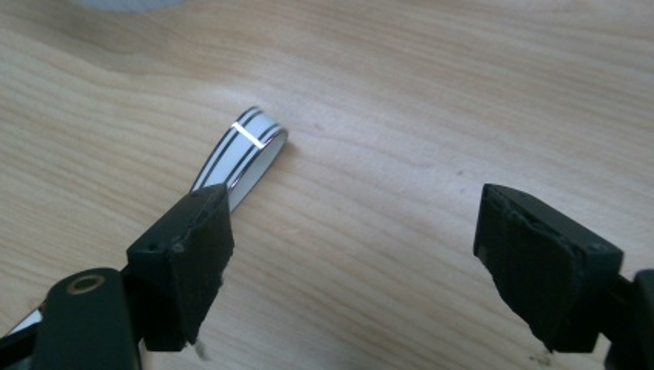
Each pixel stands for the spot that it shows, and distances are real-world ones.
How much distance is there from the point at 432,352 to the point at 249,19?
0.173 m

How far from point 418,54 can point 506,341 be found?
12.8 cm

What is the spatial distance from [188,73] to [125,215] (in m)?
0.075

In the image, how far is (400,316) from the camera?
0.139 metres

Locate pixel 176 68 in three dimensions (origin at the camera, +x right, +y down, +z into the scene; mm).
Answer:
(-74, -58, 166)

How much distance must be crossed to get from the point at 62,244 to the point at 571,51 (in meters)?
0.251

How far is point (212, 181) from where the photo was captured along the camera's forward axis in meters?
0.137

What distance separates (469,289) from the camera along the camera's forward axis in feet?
0.452

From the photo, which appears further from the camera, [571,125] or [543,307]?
[571,125]

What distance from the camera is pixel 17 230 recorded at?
16.3 centimetres

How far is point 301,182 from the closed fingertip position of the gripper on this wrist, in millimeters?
45

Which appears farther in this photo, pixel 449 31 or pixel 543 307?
pixel 449 31

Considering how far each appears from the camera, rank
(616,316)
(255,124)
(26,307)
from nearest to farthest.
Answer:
(616,316) → (255,124) → (26,307)

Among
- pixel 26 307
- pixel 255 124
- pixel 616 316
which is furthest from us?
pixel 26 307

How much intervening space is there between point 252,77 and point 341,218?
0.262 feet

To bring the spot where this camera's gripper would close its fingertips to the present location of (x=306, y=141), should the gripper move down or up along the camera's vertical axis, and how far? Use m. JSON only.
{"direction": "up", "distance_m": 0.027}

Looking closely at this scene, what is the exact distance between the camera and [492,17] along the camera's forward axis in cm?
15.3

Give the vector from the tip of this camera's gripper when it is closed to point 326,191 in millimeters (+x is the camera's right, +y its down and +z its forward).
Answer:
(-9, -3, 37)

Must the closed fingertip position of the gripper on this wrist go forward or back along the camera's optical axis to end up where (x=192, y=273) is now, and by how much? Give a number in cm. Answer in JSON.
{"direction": "back", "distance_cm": 4.1}

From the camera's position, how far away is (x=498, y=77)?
0.149 meters

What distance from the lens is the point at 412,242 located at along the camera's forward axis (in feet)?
0.469

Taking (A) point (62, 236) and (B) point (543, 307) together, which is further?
(A) point (62, 236)

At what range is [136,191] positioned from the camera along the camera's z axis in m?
0.159

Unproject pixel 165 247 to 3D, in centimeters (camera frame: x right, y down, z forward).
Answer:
(-3.1, 1.2, 6.5)

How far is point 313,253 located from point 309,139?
5.1cm

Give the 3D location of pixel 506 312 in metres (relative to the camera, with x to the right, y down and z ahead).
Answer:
(0.073, 0.052, 0.135)

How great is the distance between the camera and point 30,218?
0.534ft
